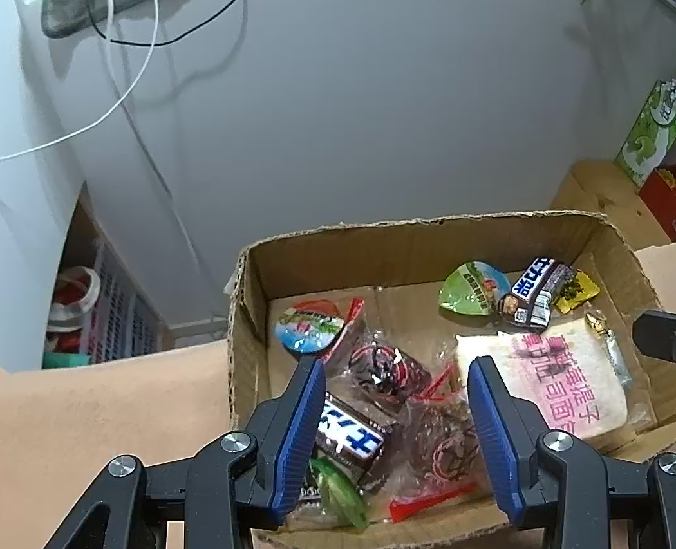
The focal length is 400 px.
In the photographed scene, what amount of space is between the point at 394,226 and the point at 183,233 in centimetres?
58.2

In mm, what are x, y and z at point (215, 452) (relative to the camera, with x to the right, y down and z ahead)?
(-27, 38, 76)

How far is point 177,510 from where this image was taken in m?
0.070

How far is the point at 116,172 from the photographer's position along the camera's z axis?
1.843 ft

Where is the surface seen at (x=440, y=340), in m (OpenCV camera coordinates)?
(0.066, 0.043, 0.251)

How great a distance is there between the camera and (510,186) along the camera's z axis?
773 mm

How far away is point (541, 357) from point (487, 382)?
13.0cm

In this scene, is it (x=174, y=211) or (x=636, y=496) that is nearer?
(x=636, y=496)

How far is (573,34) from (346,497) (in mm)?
695

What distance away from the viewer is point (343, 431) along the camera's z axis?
196 millimetres

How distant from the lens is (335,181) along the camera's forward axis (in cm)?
67.8

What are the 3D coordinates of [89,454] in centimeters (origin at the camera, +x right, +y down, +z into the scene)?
(-17.3, 12.0, 21.0)

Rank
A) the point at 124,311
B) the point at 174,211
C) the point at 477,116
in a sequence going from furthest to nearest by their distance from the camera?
the point at 124,311 → the point at 174,211 → the point at 477,116

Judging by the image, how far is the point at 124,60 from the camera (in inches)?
16.42

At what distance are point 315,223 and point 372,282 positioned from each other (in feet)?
1.653

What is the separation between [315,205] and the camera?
2.359ft

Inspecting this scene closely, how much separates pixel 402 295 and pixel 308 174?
438 millimetres

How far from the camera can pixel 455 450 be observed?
0.557 ft

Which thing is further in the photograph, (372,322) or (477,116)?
(477,116)

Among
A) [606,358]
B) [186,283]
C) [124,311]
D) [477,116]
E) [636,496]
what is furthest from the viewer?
[186,283]

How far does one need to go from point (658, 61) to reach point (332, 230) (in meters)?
0.799

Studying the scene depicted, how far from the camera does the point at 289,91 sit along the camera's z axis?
519 millimetres

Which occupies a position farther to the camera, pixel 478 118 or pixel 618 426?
pixel 478 118
